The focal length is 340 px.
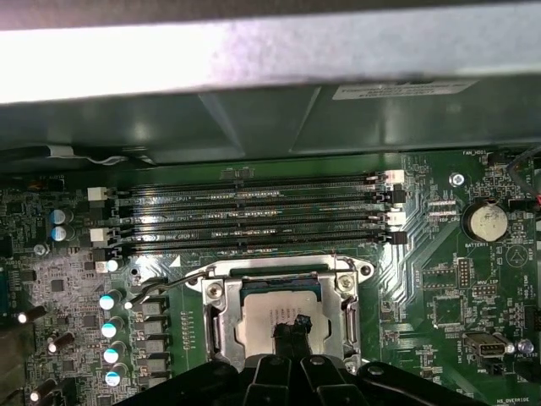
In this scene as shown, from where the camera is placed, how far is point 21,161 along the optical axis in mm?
144

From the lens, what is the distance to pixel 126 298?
0.185 m

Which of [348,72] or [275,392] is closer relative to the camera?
[348,72]

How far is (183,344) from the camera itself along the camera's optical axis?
18.6cm

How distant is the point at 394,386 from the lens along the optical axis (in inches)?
3.94

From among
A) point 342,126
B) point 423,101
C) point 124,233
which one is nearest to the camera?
point 423,101

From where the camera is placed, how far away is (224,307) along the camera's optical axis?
18.0 centimetres

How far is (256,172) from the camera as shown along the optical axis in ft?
0.596

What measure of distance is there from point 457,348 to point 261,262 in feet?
0.397

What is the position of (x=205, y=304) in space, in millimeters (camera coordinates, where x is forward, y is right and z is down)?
(180, -34, 52)

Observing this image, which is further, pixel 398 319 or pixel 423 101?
pixel 398 319

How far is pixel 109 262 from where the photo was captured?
0.576 ft

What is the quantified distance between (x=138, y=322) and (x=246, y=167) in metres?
0.104

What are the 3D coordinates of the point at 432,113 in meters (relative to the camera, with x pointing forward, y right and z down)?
(0.099, 0.049, -0.028)

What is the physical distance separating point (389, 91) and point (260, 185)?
0.367 ft

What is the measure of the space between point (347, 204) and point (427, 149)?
0.177ft

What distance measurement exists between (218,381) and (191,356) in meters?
0.096

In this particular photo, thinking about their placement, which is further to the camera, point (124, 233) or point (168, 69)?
point (124, 233)

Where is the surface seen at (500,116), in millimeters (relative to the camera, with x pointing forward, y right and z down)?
(110, 77, -30)

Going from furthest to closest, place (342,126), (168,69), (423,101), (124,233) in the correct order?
(124,233), (342,126), (423,101), (168,69)

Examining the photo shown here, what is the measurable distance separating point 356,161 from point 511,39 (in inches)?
5.94

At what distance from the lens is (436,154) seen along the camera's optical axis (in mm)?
183

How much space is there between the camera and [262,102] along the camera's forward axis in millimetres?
82
